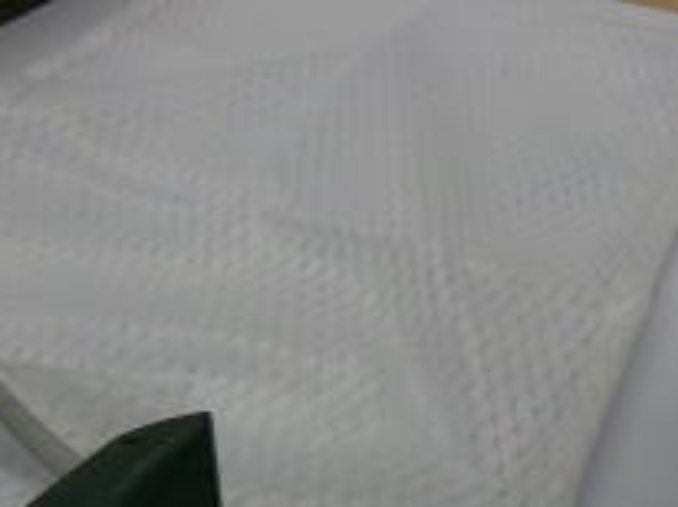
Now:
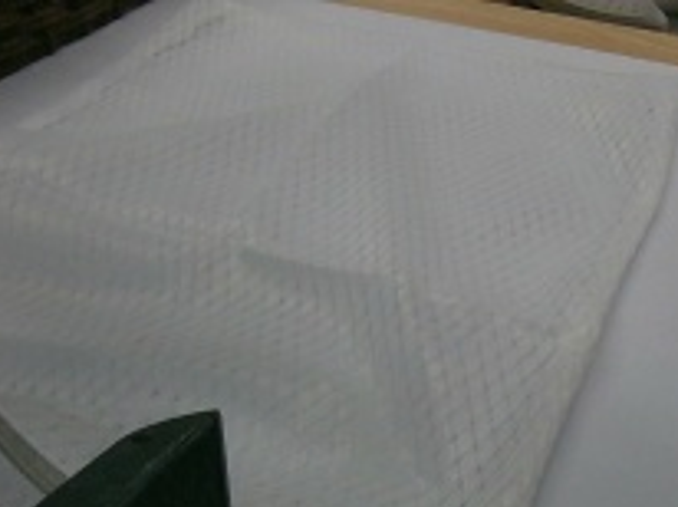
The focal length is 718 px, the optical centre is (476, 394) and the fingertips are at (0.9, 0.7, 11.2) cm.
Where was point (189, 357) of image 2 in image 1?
[205, 324]
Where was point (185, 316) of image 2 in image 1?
[201, 280]
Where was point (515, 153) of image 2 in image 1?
[553, 111]
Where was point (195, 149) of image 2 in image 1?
[212, 101]
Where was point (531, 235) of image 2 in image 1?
[572, 199]
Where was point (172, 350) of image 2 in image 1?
[187, 317]
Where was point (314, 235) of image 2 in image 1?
[339, 196]
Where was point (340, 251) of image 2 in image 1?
[368, 214]
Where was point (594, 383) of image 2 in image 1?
[643, 361]
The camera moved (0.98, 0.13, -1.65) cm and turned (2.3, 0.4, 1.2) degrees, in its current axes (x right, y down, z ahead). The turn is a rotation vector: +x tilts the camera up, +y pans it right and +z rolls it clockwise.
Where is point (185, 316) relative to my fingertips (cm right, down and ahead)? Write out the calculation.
Same point in image 1: (201, 280)
Lens distortion: small
Without the rotation = (201, 280) rotated by (-2.3, -0.4, -1.2) degrees = (195, 315)
Parallax in x = 195 − 185 = 10 px
Pixels from centre = 195 − 476 = -281 px
Depth = (focal length × move right − pixels from centre × move ahead) ÷ parallax = (718 × 0.98 − (-281) × (-1.65)) ÷ 10 = (703.64 − 463.65) ÷ 10 = 239.99 ÷ 10 = 24.0 cm
Right of the camera = (x − centre x) × depth ÷ focal length = (185 − 476) × 24.0 ÷ 718 = -9.7 cm
Down from the camera = (y − centre y) × depth ÷ focal length = (316 − 394) × 24.0 ÷ 718 = -2.6 cm
From the fingertips = (right, down, depth) − fingertips = (-9.7, -2.6, 24.0) − (0.9, 0.7, 11.2) = (-10.6, -3.3, 12.8) cm
If I closed now, would that point be between the fingertips? no
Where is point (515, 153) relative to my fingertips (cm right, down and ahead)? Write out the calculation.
Same point in image 1: (553, 111)
Lens distortion: small
Without the rotation = (553, 111) rotated by (-2.3, -0.4, -1.2) degrees = (541, 143)
Parallax in x = 541 − 515 = 26 px
Pixels from centre = 541 − 476 = 65 px
Depth = (focal length × move right − pixels from centre × move ahead) ÷ parallax = (718 × 0.98 − 65 × (-1.65)) ÷ 26 = (703.64 − (-107.25)) ÷ 26 = 810.89 ÷ 26 = 31.2 cm
Right of the camera = (x − centre x) × depth ÷ focal length = (515 − 476) × 31.2 ÷ 718 = 1.7 cm
Down from the camera = (y − centre y) × depth ÷ focal length = (153 − 394) × 31.2 ÷ 718 = -10.5 cm
From the fingertips = (right, down, depth) − fingertips = (1.7, -10.5, 31.2) − (0.9, 0.7, 11.2) = (0.8, -11.2, 20.0) cm
If I closed now, would that point be between the fingertips? no
